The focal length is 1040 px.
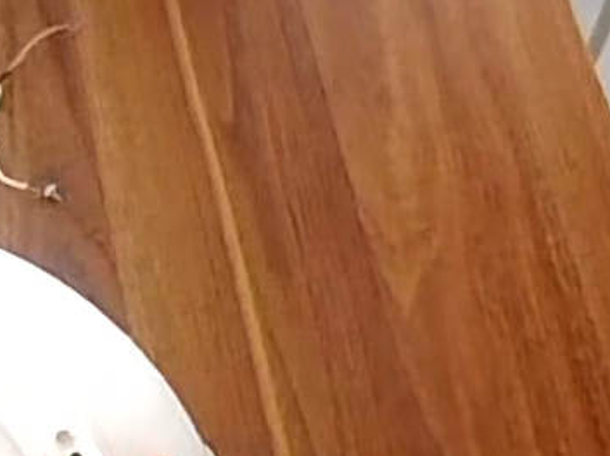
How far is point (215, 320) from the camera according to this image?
42.1cm

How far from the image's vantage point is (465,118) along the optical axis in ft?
1.50

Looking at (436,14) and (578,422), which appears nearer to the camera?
(578,422)

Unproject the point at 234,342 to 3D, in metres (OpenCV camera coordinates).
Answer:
(-0.029, 0.046, 0.418)

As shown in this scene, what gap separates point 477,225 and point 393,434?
9.6cm

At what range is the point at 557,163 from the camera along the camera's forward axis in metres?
0.45

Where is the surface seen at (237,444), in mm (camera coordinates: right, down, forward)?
(-26, 84, 402)

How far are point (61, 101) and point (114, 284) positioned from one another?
0.09 m

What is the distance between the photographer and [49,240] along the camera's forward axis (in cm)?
43.3

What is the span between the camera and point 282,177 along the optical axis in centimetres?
44.7

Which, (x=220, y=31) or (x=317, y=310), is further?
(x=220, y=31)

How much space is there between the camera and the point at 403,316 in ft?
1.39

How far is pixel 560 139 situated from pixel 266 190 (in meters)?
0.13

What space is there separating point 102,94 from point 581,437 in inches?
9.62

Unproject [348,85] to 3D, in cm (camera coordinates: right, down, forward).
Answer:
(1.9, -6.4, 46.4)

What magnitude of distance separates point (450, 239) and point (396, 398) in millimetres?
72

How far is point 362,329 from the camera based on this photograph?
42.2cm

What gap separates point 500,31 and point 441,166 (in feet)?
0.24

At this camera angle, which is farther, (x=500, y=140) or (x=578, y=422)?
(x=500, y=140)

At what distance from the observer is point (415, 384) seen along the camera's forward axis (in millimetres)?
415

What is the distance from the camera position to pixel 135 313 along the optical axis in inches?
16.61
